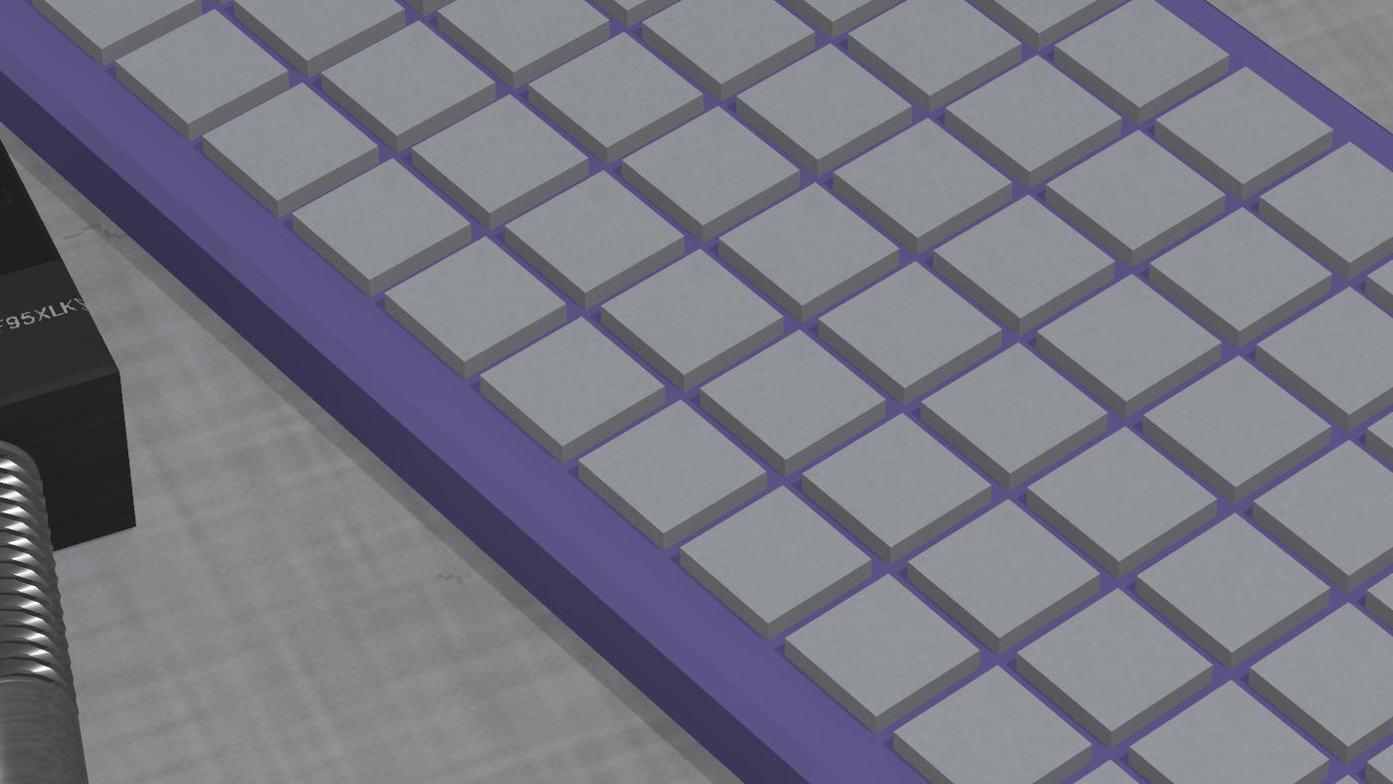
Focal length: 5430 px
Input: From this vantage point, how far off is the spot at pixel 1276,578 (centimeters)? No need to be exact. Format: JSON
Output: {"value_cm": 64}
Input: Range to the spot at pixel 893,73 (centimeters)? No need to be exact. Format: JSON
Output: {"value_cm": 70}
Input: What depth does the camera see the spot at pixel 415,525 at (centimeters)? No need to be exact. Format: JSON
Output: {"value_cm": 67}
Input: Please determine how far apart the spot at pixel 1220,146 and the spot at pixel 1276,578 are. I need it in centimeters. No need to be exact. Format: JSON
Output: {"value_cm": 8}
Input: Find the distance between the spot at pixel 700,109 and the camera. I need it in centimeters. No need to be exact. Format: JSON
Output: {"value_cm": 70}
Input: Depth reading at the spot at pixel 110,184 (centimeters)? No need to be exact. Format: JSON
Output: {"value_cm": 70}
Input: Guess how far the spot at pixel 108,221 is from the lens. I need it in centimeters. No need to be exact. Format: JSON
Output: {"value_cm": 70}
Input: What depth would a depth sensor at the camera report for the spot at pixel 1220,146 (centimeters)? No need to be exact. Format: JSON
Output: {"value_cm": 69}
